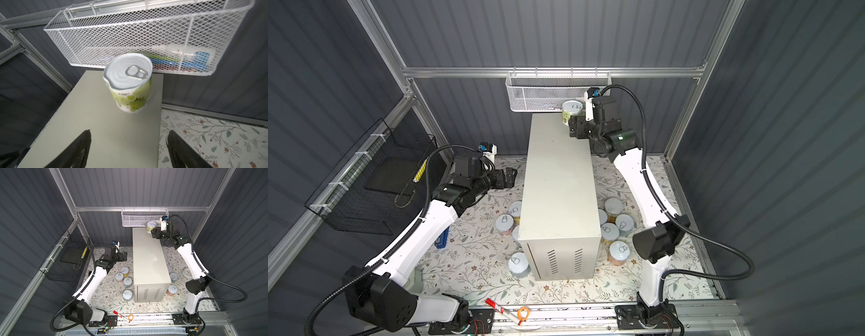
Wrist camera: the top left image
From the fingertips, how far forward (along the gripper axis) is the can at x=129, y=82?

2.0 in or so.

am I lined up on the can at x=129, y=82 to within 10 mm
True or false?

false

